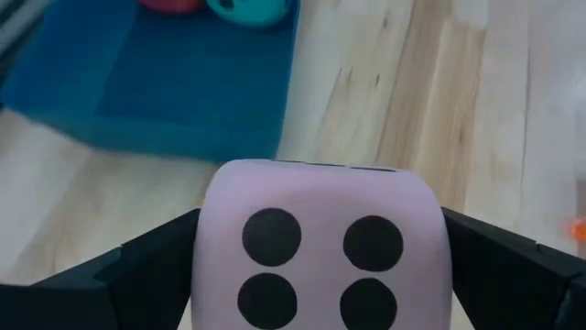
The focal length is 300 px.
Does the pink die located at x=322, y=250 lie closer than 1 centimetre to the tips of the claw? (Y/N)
N
